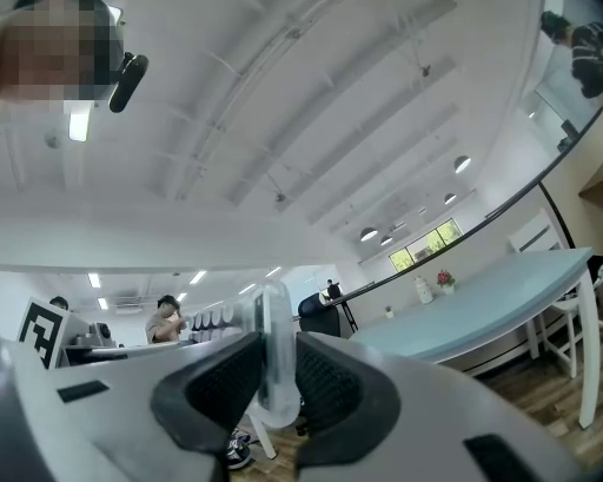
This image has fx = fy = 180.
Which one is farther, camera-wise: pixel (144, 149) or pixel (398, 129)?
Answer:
The farther one is pixel (398, 129).
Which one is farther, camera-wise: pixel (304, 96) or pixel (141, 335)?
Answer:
The farther one is pixel (141, 335).
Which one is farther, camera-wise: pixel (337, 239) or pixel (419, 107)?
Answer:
The farther one is pixel (337, 239).
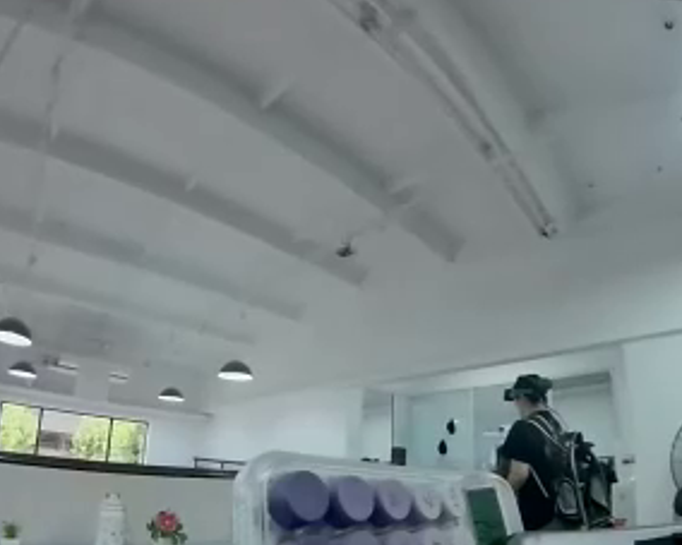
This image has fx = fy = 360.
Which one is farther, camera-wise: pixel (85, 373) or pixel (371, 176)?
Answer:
The farther one is pixel (85, 373).
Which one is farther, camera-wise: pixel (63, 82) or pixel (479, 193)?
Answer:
The farther one is pixel (479, 193).
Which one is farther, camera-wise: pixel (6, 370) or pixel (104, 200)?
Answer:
The farther one is pixel (6, 370).
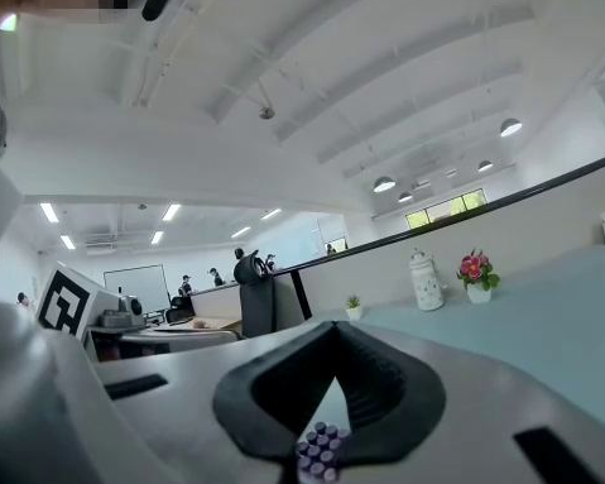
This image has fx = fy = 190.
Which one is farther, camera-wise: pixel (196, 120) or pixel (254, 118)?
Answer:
The farther one is pixel (254, 118).
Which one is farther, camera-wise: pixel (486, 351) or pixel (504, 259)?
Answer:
The farther one is pixel (504, 259).
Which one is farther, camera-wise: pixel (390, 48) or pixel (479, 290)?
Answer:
The farther one is pixel (390, 48).
